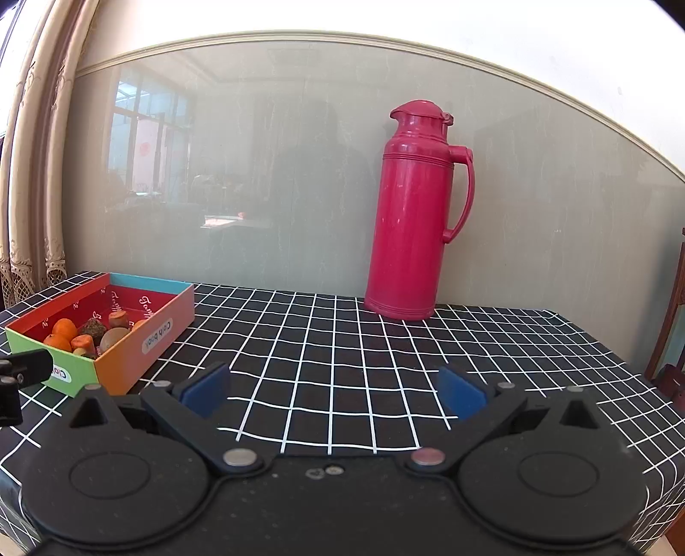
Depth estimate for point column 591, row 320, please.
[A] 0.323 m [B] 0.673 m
B
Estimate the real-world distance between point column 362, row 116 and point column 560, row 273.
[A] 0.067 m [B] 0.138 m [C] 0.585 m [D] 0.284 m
C
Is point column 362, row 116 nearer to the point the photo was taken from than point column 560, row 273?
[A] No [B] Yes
B
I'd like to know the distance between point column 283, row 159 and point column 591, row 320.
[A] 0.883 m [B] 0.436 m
A
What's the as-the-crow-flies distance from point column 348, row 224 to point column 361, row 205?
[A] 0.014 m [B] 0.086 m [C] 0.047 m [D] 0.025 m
C
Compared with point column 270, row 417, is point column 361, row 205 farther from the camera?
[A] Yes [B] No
A
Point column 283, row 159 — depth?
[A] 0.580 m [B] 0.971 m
A
